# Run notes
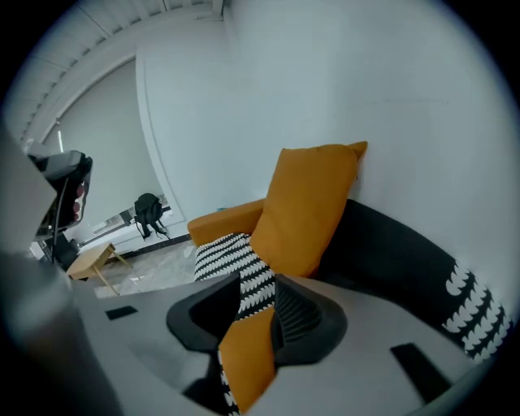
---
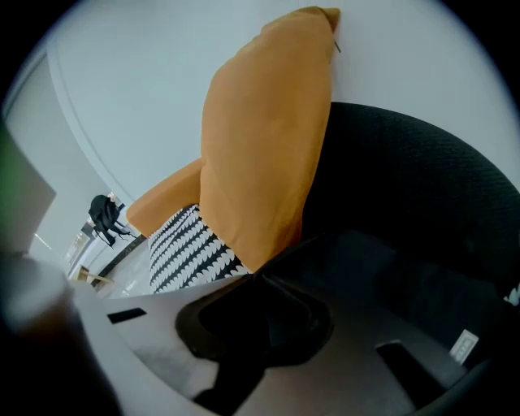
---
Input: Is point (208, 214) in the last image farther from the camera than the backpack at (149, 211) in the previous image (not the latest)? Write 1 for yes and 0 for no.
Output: 0
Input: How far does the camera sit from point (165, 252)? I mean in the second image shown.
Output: About 0.370 meters.
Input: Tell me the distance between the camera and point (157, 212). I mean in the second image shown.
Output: About 0.429 meters.
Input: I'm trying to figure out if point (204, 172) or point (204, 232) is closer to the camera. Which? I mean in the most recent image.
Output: Point (204, 172).
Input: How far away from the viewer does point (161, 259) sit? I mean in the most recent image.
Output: About 0.356 meters.
